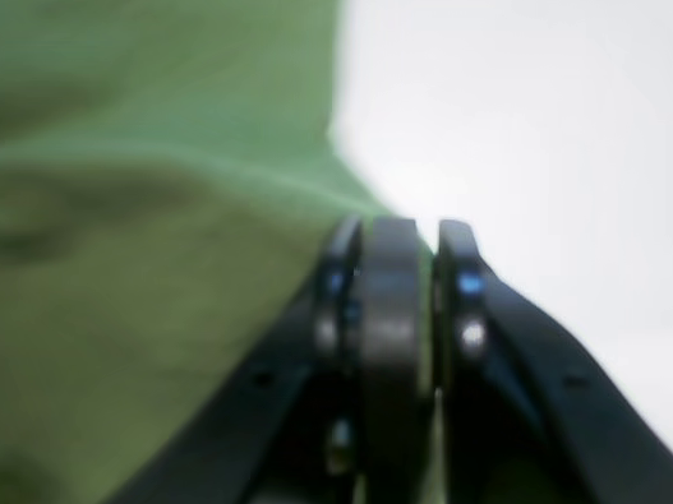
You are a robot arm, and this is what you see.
Query: How far away does the spot at <604, 428> sit from the point where this was shot?
Result: Approximately 7.1cm.
Query: How far away does the spot at <609, 235> sit from the point where this was shot?
Result: Approximately 22.8cm.
Query: How far away does the spot at <480, 357> sit from the point where this was shot?
Result: Approximately 9.0cm.
Query: How far away does the spot at <622, 313> sit from the point where this was shot?
Result: Approximately 22.4cm.
Query: How far away does the spot at <388, 410> sit from the point where this was shot?
Result: Approximately 9.1cm.
Query: How far away does the spot at <663, 285> sit from the point where this was shot?
Result: Approximately 22.5cm.
